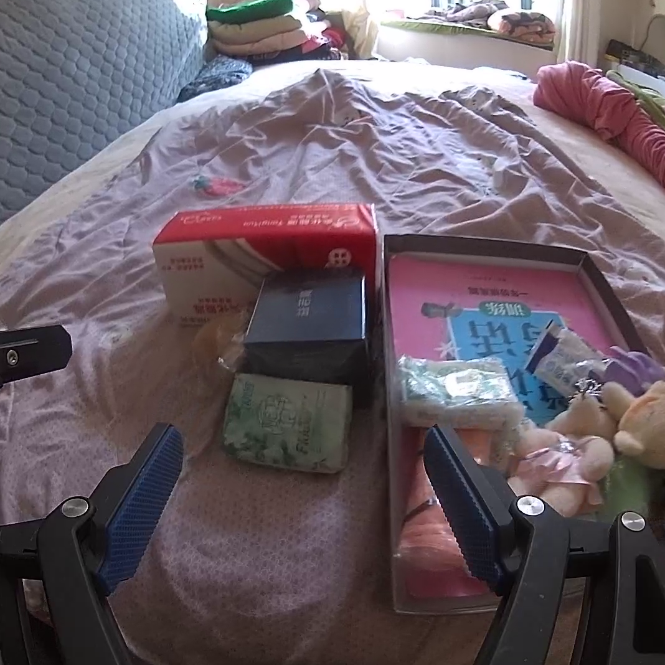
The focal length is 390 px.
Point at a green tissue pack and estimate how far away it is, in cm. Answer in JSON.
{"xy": [277, 423], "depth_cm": 22.9}
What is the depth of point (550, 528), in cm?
6.1
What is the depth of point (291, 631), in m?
0.158
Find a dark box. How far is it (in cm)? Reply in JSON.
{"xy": [308, 319], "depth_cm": 23.6}
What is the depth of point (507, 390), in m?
0.206
